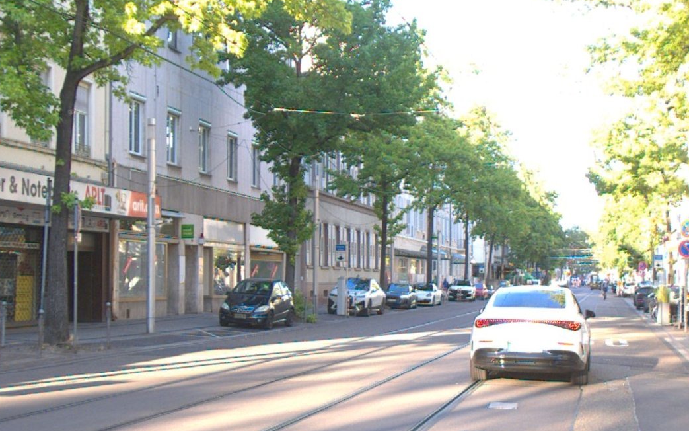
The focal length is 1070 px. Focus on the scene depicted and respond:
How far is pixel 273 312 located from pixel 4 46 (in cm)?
1495

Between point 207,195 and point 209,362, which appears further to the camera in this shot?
point 207,195

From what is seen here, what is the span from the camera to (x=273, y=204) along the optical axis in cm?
4272

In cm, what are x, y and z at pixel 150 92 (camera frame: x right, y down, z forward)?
(-695, -420, 3850)

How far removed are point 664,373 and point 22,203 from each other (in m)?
16.4

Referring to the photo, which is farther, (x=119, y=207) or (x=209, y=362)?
(x=119, y=207)

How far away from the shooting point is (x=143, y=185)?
37.8 m

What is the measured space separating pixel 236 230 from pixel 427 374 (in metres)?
30.7

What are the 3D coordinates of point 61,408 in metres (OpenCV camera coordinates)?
(-3.48, 2.25, 13.01)

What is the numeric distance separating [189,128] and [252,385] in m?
27.2

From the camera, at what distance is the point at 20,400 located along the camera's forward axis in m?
13.6

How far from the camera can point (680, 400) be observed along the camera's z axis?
47.2 ft

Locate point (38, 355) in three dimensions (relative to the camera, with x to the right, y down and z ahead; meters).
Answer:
(-6.14, 2.69, 21.25)

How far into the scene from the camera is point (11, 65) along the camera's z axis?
22825 mm

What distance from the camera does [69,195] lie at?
2372cm

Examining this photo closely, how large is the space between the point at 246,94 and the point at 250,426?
108 ft

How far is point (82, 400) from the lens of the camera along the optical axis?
13841mm

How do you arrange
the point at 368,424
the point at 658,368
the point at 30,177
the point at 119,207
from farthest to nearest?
the point at 119,207 → the point at 30,177 → the point at 658,368 → the point at 368,424

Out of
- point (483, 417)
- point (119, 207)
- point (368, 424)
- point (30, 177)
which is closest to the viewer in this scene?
point (368, 424)

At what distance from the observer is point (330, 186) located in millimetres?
58155

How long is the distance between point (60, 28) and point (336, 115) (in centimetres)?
1671

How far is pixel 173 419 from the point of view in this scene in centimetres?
1168

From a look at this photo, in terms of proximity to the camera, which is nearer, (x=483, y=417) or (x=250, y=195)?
(x=483, y=417)
